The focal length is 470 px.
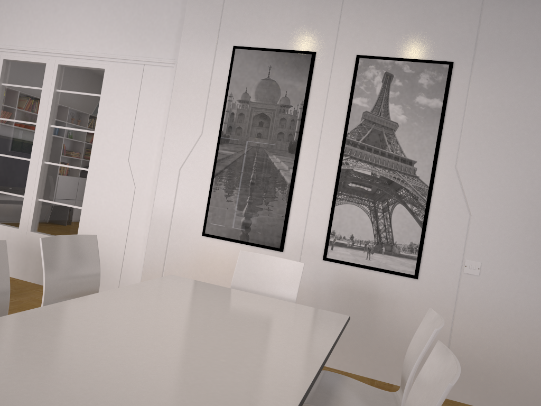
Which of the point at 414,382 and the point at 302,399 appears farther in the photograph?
the point at 414,382

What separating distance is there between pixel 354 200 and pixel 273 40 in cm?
161

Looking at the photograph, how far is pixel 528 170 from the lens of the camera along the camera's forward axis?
11.8 feet

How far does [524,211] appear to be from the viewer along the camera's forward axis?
142 inches

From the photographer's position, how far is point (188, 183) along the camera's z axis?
4.40 meters

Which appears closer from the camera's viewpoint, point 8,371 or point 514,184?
point 8,371

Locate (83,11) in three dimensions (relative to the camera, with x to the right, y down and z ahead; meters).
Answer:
(-2.01, -1.95, 5.03)

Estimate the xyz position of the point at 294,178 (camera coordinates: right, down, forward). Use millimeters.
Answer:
(211, -125, 4106)

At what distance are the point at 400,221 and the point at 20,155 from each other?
13.6 ft

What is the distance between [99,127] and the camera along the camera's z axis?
4.90 meters

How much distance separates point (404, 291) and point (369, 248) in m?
0.44

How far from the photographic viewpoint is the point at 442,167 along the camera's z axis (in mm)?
3779

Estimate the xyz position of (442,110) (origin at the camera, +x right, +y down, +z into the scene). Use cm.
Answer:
(140, -67, 379)

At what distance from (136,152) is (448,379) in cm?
395

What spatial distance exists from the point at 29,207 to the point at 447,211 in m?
4.26

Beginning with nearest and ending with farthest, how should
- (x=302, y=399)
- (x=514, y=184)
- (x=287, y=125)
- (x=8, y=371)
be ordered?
(x=8, y=371), (x=302, y=399), (x=514, y=184), (x=287, y=125)

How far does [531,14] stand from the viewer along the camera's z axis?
3648 mm

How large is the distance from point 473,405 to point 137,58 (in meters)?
4.37

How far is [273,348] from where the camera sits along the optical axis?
1974 mm

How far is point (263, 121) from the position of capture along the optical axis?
13.8 feet

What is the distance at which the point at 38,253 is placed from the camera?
5036mm

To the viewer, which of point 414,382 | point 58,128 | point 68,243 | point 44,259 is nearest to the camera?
point 414,382

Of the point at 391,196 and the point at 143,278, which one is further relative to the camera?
the point at 143,278
